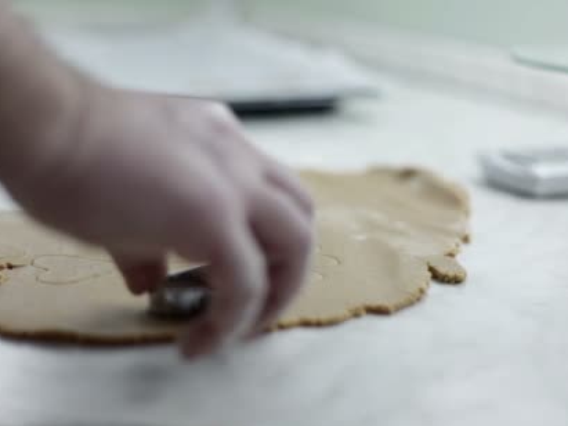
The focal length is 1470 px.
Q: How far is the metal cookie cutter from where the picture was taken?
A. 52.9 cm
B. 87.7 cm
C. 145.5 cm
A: B.
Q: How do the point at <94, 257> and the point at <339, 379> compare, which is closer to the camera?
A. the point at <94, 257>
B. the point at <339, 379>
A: B.
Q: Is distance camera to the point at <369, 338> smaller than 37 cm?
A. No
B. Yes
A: A.
